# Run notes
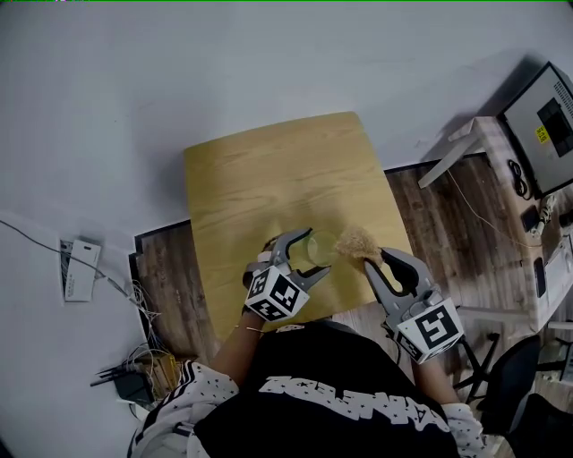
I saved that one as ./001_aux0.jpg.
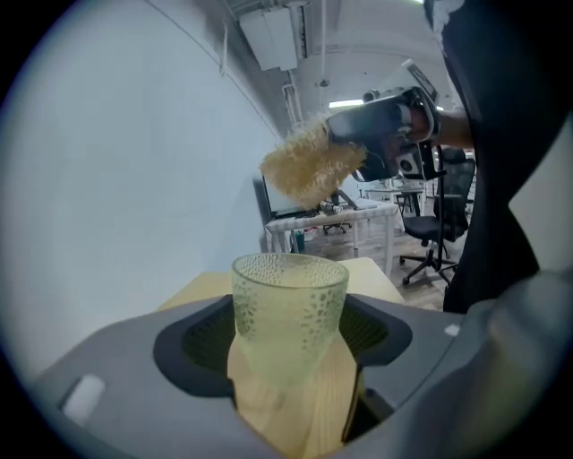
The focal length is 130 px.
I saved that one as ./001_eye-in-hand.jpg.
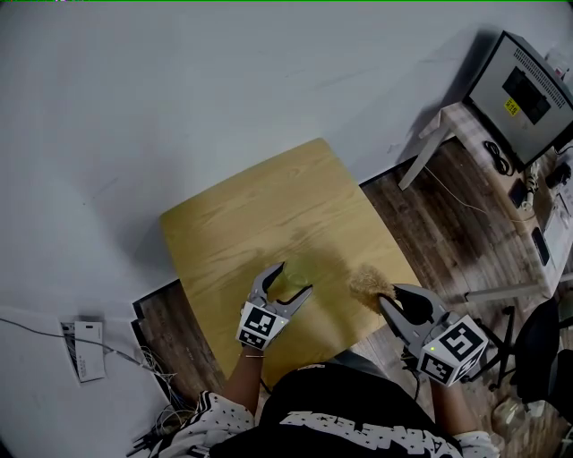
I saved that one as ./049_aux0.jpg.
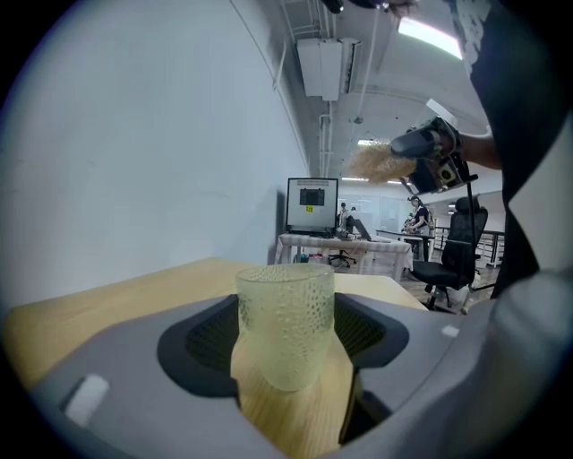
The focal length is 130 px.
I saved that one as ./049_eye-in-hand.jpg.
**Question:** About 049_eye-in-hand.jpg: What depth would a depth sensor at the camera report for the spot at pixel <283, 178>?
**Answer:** 1.346 m

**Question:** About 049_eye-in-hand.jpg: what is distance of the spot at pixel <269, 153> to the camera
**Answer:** 0.964 m

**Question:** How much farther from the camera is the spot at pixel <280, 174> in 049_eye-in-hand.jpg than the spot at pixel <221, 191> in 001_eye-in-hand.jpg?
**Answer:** 0.560 m

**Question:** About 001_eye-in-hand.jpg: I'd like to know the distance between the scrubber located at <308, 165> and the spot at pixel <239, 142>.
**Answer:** 1.118 m

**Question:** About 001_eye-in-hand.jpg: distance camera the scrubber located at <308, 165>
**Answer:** 0.103 m

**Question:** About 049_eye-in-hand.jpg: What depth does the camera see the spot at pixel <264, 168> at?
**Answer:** 0.900 m

